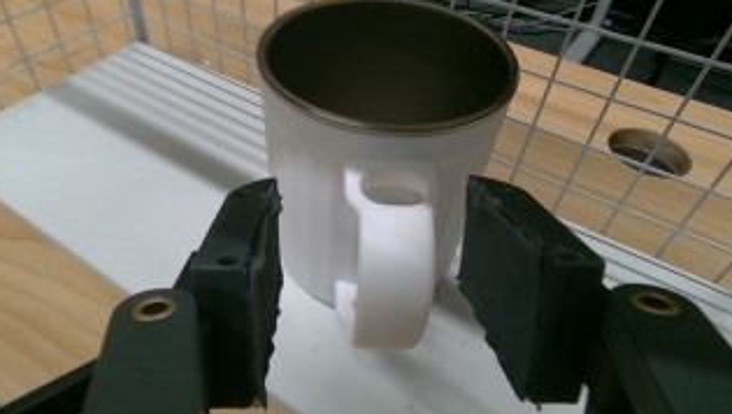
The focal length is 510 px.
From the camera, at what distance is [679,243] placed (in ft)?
0.929

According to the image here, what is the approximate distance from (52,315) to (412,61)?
0.195m

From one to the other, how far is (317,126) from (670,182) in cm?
26.6

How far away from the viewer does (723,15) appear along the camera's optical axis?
177.2cm

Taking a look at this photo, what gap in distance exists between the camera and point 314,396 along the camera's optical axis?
0.627ft

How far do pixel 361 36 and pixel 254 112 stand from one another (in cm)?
11.9

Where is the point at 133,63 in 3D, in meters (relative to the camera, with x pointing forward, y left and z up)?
(0.334, 0.161, 0.099)

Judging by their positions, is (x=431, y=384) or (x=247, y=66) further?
(x=247, y=66)

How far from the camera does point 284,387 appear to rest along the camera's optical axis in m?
0.193

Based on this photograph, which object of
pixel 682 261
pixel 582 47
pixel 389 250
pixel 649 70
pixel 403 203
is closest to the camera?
pixel 389 250

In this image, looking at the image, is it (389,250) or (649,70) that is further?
(649,70)

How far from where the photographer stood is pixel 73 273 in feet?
0.771

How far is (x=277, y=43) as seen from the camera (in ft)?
0.574

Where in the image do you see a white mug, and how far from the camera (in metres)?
(384,136), 0.140 metres

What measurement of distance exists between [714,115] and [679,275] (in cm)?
19.0

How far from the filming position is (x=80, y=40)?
379 mm

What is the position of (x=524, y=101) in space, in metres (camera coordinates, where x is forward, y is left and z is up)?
(0.368, -0.113, 0.076)

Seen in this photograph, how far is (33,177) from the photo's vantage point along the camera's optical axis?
0.831 ft
